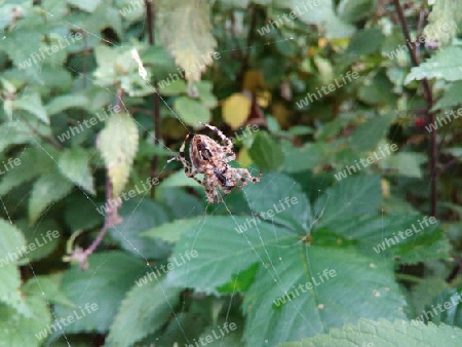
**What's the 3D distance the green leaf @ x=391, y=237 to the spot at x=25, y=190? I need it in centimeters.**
It's about 22.2 cm.

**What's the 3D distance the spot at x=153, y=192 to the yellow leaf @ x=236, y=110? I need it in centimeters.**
It's about 12.8 cm.

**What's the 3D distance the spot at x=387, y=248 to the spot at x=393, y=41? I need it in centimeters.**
It's about 16.5 cm.

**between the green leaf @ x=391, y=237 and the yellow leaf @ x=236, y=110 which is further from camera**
The yellow leaf is farther.

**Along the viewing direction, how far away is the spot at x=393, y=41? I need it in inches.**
17.3 in from the camera.

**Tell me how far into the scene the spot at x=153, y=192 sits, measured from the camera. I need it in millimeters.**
About 426 mm from the camera.

